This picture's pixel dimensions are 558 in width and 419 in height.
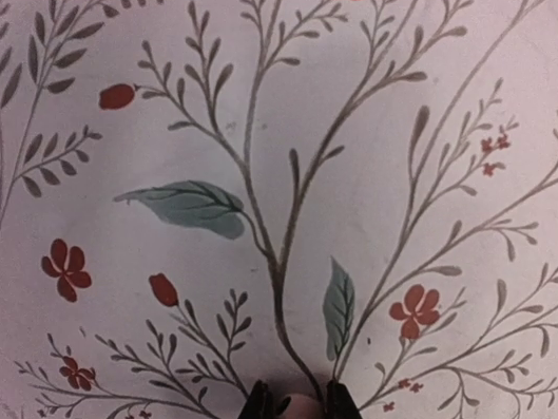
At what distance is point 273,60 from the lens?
7.7cm

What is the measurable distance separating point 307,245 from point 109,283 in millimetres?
53

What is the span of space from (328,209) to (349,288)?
21 mm

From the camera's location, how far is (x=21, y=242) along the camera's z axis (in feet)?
0.28

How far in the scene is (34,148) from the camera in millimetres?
80

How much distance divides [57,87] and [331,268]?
0.08 metres

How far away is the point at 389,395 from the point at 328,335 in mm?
31

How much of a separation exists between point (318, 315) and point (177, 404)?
5.2 centimetres

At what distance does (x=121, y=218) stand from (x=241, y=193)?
0.03 m

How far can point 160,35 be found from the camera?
0.246 ft

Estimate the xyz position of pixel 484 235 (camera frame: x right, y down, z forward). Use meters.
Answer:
(0.055, 0.007, 0.085)

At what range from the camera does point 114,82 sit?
0.253ft

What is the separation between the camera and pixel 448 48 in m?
0.08

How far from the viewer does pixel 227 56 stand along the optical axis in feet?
0.25

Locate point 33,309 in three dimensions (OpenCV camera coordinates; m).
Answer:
(-0.074, 0.030, 0.089)

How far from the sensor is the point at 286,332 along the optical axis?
3.53 inches

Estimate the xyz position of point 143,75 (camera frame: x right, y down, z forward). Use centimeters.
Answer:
(-3.2, -3.1, 7.7)

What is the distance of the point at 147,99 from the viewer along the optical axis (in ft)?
0.26
